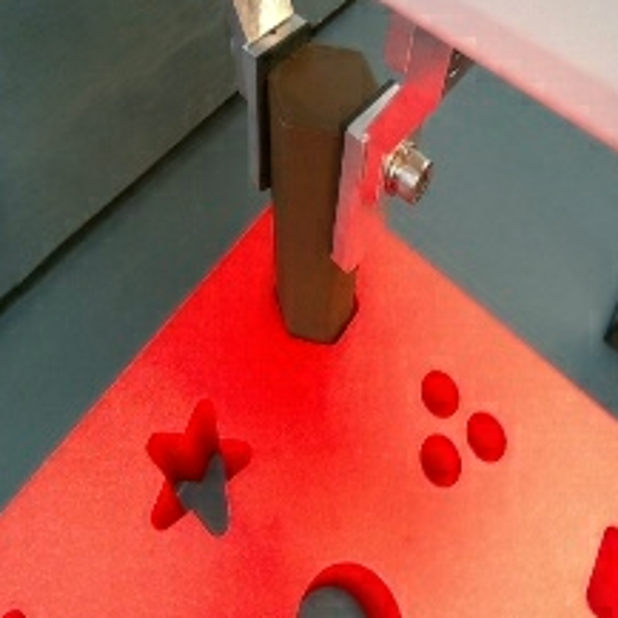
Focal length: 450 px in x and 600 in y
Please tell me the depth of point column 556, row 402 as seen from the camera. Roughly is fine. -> 18 cm
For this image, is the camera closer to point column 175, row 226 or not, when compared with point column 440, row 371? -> no
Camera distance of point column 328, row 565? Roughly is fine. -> 15 cm
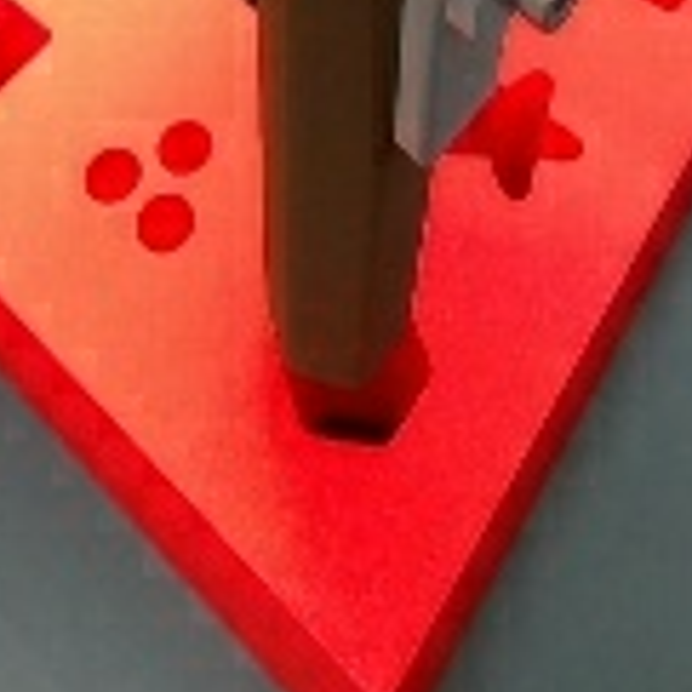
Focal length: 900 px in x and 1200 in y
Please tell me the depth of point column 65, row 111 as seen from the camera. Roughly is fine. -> 24 cm
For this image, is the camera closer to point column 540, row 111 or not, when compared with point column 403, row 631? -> no
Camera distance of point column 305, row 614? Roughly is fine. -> 19 cm
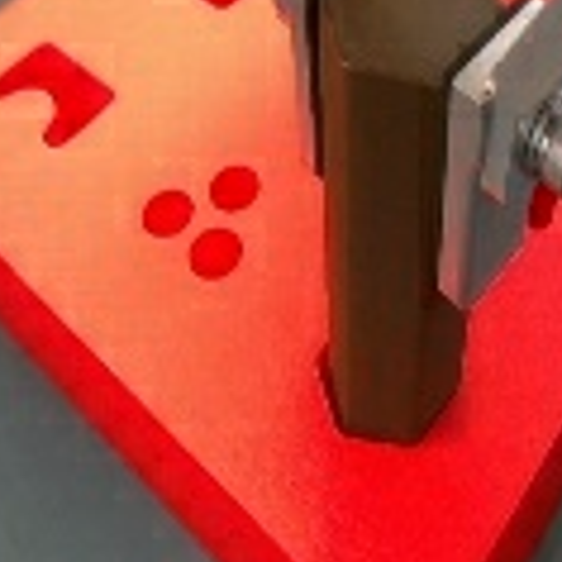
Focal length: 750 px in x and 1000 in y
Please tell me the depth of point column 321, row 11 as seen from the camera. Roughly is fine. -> 14 cm
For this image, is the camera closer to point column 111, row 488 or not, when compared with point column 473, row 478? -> no
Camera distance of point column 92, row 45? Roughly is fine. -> 27 cm
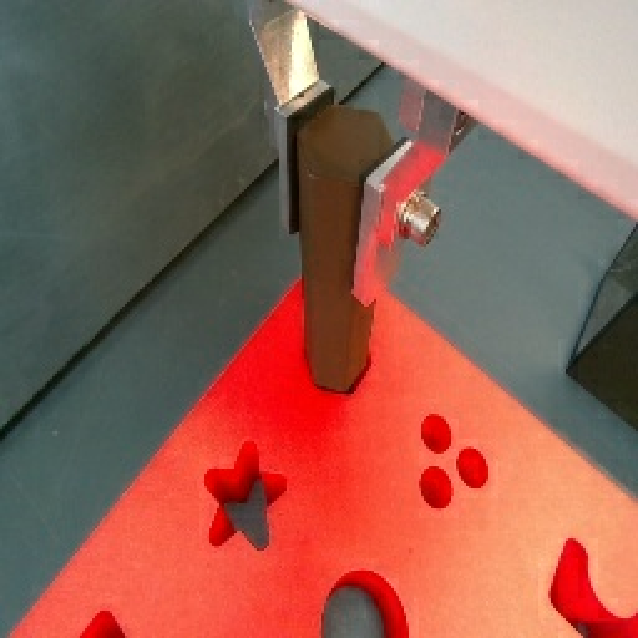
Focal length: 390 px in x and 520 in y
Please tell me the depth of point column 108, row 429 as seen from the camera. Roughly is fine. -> 24 cm
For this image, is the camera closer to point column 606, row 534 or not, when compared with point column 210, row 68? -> yes
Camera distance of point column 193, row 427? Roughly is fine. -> 19 cm
